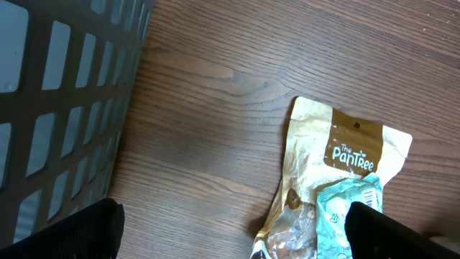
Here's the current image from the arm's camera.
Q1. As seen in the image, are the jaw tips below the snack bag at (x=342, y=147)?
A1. Yes

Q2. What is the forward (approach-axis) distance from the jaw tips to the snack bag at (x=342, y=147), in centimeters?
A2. 14.6 cm

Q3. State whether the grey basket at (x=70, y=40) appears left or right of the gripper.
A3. Left

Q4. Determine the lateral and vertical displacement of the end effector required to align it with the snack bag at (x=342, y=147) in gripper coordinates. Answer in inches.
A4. 4.7 in right, then 2.1 in down

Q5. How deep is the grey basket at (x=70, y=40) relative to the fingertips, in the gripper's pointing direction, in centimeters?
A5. 4.2 cm

